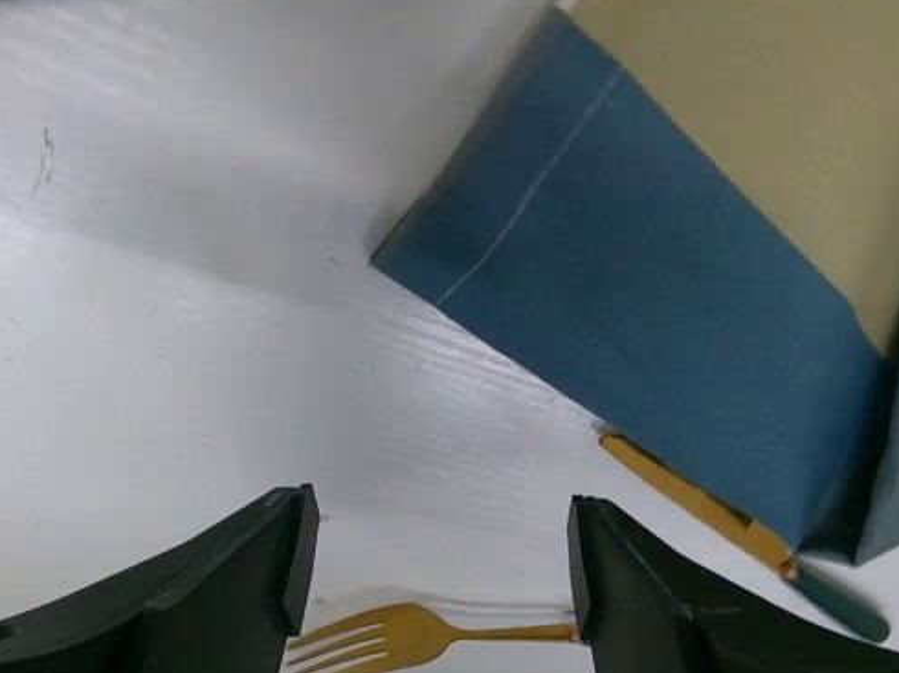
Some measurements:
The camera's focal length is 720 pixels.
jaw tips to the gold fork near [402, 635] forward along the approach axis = 0.023 m
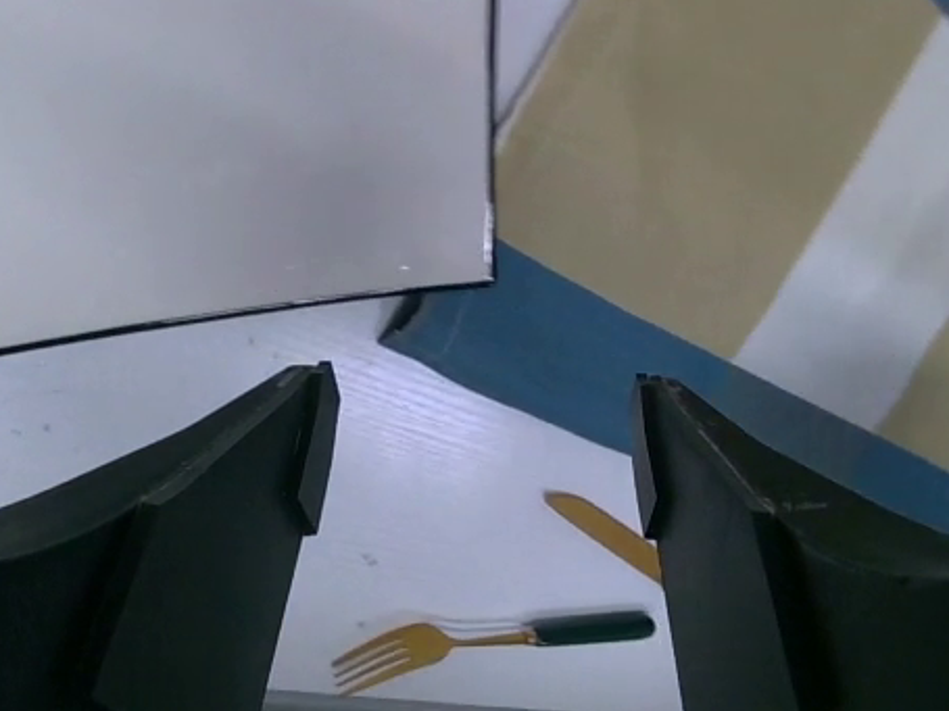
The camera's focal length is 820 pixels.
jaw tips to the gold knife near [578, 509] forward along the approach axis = 0.104 m
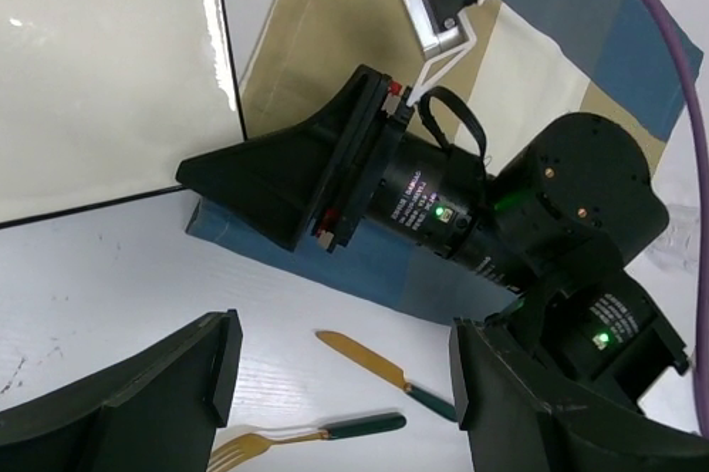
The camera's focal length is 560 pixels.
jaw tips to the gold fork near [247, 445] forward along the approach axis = 0.080 m
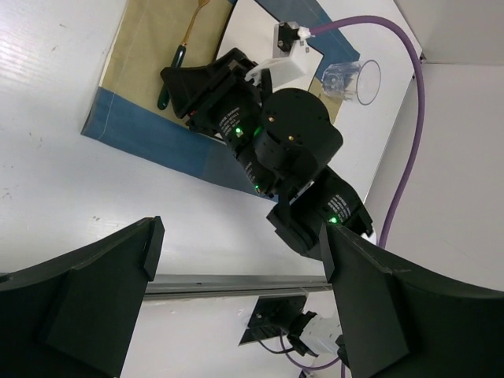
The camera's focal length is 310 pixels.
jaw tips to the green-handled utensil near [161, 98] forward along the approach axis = 0.282 m
